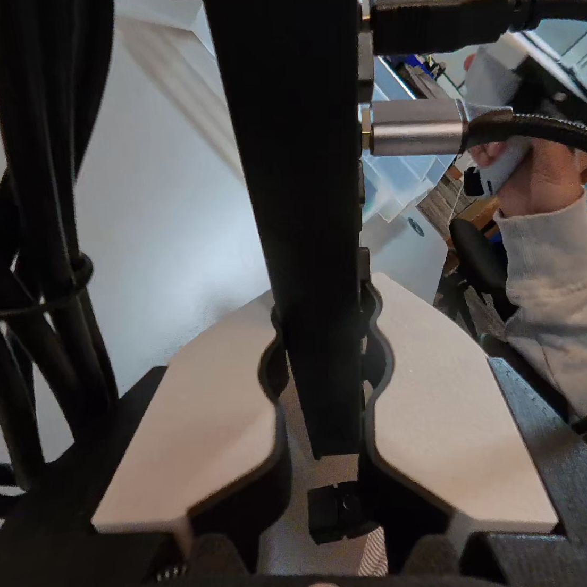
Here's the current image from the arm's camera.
**Question:** Give the depth of the black plug at column 438, row 16 relative to the camera. Reply in plain English.
**Answer:** As far as I can tell, the black plug at column 438, row 16 is 3.4 in from the camera.

**Question:** Is it the case that the silver plug at column 413, row 134 lies farther from the camera than the surface at column 123, row 72? True or false?
**Answer:** false

**Question:** I'm trying to figure out how much farther back the surface at column 449, row 212 is than the surface at column 393, row 288. Any idea? Reply in plain English.
**Answer:** Relative to the surface at column 393, row 288, the surface at column 449, row 212 is further back by 171.3 in.

